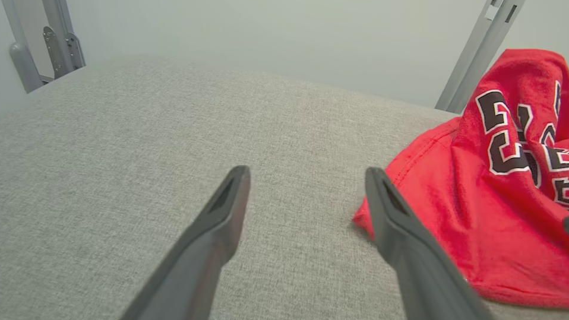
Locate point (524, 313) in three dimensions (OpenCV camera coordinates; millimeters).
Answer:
(156, 100, 176)

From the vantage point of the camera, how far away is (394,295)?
177 mm

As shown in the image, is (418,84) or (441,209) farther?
(418,84)

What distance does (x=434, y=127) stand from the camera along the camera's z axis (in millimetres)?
358

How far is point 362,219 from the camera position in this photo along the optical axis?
8.01 inches

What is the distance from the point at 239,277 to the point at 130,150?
15.0 cm

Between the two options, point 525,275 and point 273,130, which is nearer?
point 525,275

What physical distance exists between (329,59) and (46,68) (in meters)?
0.743

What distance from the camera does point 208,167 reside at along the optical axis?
0.242 metres

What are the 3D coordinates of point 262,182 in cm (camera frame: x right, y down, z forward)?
(-1.8, 1.8, 23.6)

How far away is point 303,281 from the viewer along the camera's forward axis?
0.178m

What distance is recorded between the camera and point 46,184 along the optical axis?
213 millimetres

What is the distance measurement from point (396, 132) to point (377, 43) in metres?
0.408

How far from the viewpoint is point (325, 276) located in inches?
7.16

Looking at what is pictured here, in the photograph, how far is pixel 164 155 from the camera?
249 mm

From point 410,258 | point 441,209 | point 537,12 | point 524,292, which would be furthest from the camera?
point 537,12

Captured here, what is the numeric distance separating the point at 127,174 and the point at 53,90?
0.651 ft

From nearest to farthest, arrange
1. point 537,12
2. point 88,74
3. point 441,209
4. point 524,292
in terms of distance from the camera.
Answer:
point 524,292
point 441,209
point 88,74
point 537,12

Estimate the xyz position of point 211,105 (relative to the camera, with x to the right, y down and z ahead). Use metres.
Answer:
(-0.080, -0.060, 0.320)

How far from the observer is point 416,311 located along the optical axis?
0.062 meters

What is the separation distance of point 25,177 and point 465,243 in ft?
1.073

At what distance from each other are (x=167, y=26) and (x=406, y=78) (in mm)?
597

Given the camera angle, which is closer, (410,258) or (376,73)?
(410,258)
